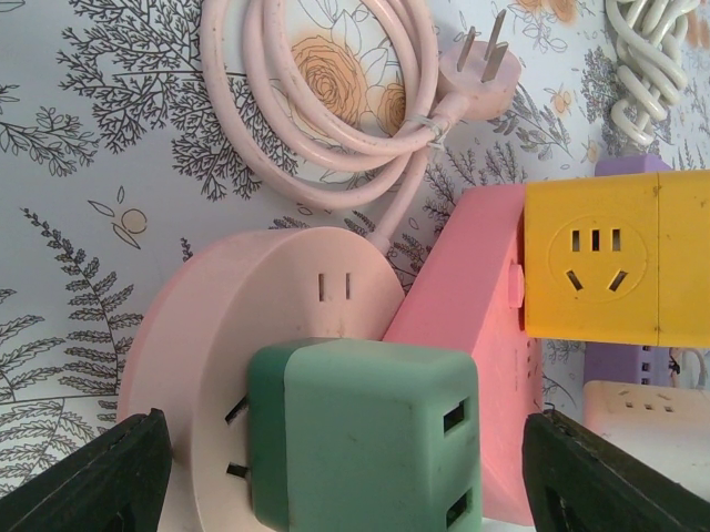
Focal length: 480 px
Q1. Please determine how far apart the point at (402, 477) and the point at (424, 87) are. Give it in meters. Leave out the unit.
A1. 0.166

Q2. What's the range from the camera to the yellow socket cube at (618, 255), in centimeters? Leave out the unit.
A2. 16.9

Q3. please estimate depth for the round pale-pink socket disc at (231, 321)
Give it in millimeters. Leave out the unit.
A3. 104

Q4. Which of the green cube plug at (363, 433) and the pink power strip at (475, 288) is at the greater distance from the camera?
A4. pink power strip

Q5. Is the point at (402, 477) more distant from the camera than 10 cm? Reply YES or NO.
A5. NO.

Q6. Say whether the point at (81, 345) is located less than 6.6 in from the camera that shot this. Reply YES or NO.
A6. YES.

